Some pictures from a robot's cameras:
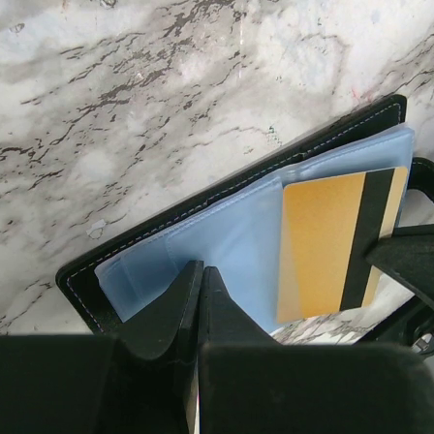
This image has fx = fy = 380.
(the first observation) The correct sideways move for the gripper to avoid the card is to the left.
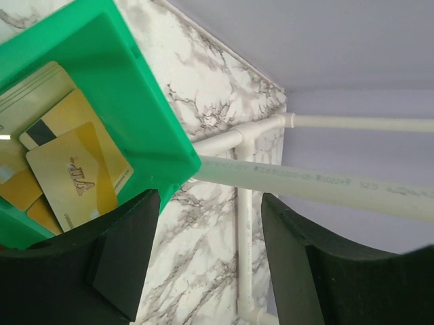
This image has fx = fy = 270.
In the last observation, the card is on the left.
